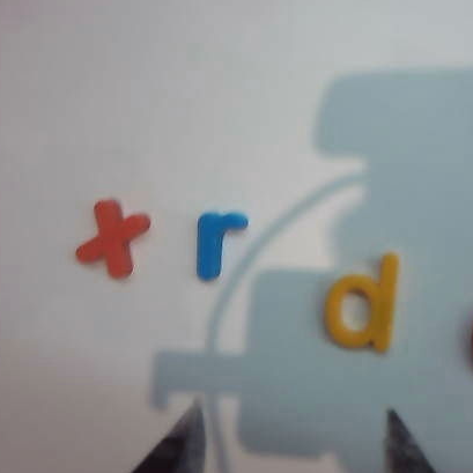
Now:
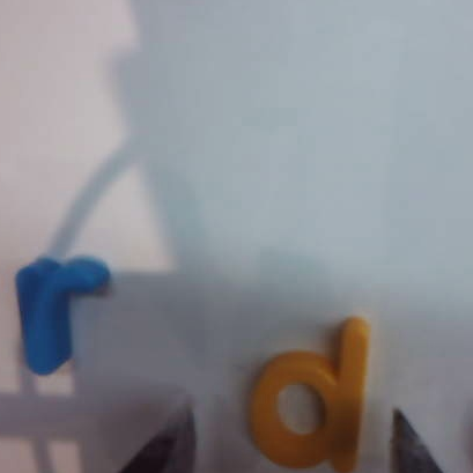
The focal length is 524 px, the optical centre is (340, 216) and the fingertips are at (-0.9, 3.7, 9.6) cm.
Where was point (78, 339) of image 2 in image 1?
[226, 263]
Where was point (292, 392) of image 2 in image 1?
[351, 299]
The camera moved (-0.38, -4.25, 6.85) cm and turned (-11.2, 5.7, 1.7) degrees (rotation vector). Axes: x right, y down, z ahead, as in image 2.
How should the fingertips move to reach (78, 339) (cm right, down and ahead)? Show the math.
Match in image 1: (226, 263)
Lens distortion: small
Without the rotation = (226, 263) rotated by (11.2, -5.7, -1.7) degrees = (170, 164)
Disparity in y = 164 − 339 = -175 px
Pixels from centre = 164 − 216 = -52 px
Depth = (focal length × move down − pixels from centre × move ahead) / disparity = (524 × (-4.25) − (-52) × 6.85) / (-175) = (-2227 − (-356.2)) / (-175) = -1870.8 / (-175) = 10.7 cm
Right of the camera = (x − centre x) × depth / focal length = (78 − 340) × 10.7 / 524 = -5.3 cm
Down from the camera = (y − centre y) × depth / focal length = (339 − 216) × 10.7 / 524 = 2.5 cm
Offset = (right, down, depth) − fingertips = (-5.3, 2.5, 10.7) − (-0.9, 3.7, 9.6) = (-4.4, -1.2, 1.1) cm
If I closed now, would that point be between the fingertips? no
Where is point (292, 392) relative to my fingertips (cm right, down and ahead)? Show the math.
Match in image 1: (351, 299)
Lens distortion: small
Without the rotation = (351, 299) rotated by (11.2, -5.7, -1.7) degrees = (300, 196)
Disparity in y = 196 − 392 = -196 px
Pixels from centre = 196 − 216 = -20 px
Depth = (focal length × move down − pixels from centre × move ahead) / disparity = (524 × (-4.25) − (-20) × 6.85) / (-196) = (-2227 − (-137)) / (-196) = -2090 / (-196) = 10.7 cm
Right of the camera = (x − centre x) × depth / focal length = (292 − 340) × 10.7 / 524 = -1.0 cm
Down from the camera = (y − centre y) × depth / focal length = (392 − 216) × 10.7 / 524 = 3.6 cm
Offset = (right, down, depth) − fingertips = (-1.0, 3.6, 10.7) − (-0.9, 3.7, 9.6) = (-0.1, -0.1, 1.1) cm
If I closed now, would that point be between the fingertips? maybe
